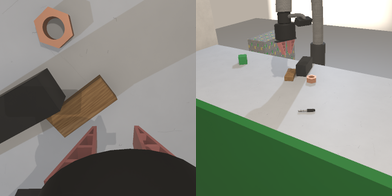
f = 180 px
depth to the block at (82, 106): 23.1cm
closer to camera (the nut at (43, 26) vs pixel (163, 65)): the nut at (43, 26)
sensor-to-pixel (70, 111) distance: 23.2cm
